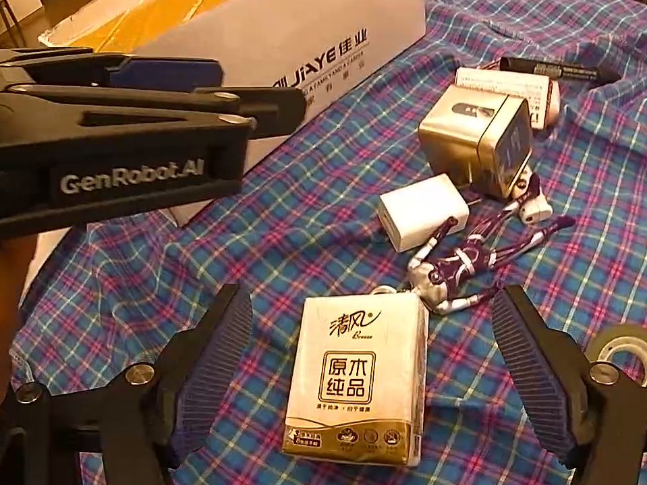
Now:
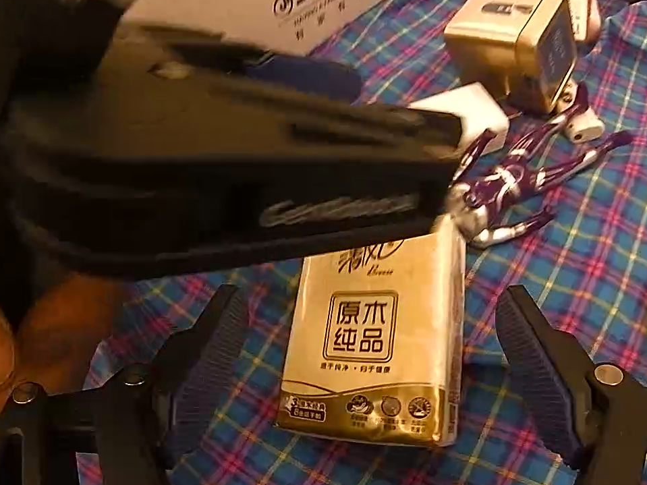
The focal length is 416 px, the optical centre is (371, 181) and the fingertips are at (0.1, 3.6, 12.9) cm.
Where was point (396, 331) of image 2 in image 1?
[374, 381]
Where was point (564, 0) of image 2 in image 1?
[523, 102]
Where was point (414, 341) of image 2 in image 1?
[388, 388]
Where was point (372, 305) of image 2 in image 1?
[356, 361]
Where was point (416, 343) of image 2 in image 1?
[390, 389]
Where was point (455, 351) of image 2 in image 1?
[419, 396]
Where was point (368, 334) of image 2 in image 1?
[353, 383]
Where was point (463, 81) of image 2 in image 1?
[433, 170]
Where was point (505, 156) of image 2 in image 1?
[464, 239]
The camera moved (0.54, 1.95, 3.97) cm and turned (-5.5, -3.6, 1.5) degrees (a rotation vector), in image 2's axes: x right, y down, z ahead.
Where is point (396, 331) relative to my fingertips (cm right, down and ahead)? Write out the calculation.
Match in image 1: (374, 381)
Lens distortion: too large to triangulate
Estimated depth ≈ 11.5 cm
Right of the camera ≈ 0.7 cm
Down from the camera ≈ 4.4 cm
Offset = (right, down, depth) - fingertips = (0.7, 4.4, 11.5) - (0.1, 3.6, 12.9) = (0.6, 0.8, -1.4) cm
Is that point where the fingertips would close? yes
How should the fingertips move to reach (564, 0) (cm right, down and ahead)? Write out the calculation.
Match in image 1: (523, 102)
Lens distortion: too large to triangulate
Estimated depth ≈ 17.0 cm
Right of the camera ≈ 9.2 cm
Down from the camera ≈ -8.7 cm
Offset = (right, down, depth) - fingertips = (9.2, -8.7, 17.0) - (0.1, 3.6, 12.9) = (9.1, -12.3, 4.1) cm
Is that point where the fingertips would close? no
